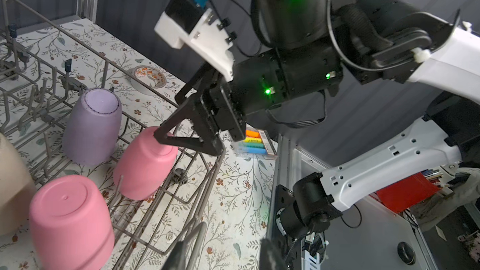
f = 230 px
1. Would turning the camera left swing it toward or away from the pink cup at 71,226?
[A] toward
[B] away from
[A] toward
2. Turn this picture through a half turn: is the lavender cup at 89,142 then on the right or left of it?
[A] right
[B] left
[A] right
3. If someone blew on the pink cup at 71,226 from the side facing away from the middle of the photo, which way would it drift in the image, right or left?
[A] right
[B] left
[A] right
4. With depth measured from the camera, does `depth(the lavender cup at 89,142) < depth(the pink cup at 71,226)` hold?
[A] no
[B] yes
[A] no
